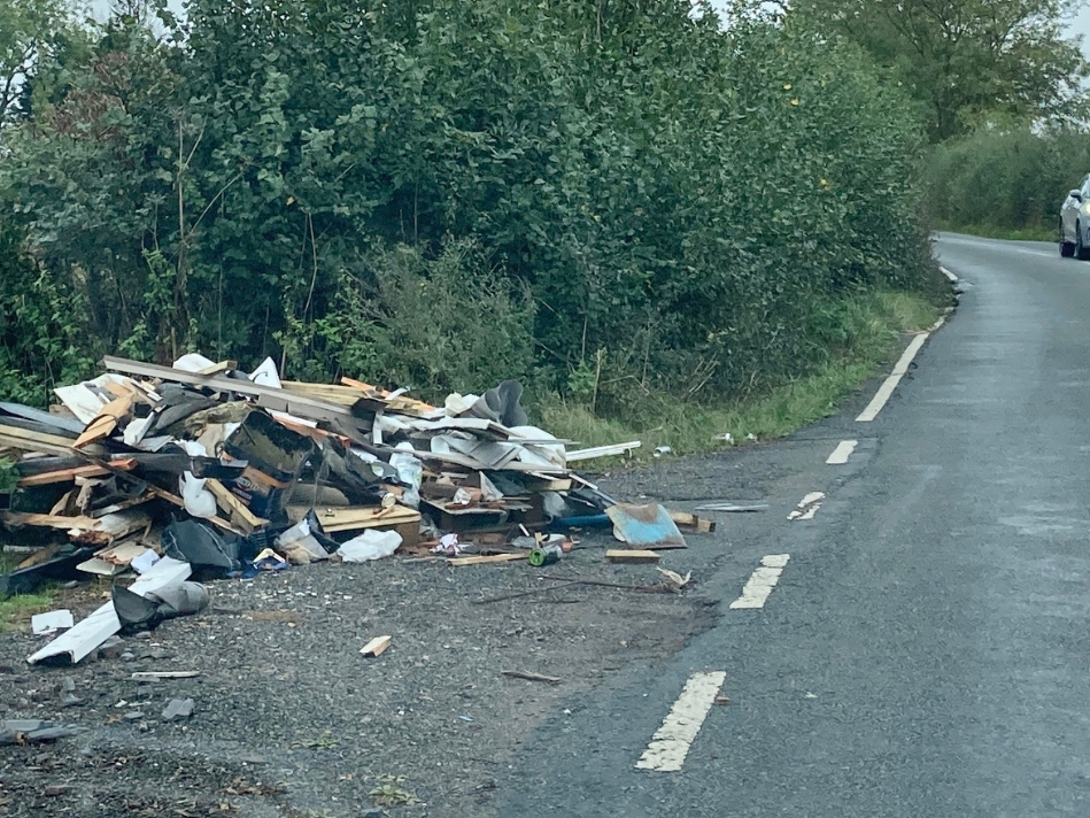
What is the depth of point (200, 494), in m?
8.59
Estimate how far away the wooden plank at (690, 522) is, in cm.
936.7
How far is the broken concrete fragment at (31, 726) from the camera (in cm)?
559.4
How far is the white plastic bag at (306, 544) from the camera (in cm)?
872.7
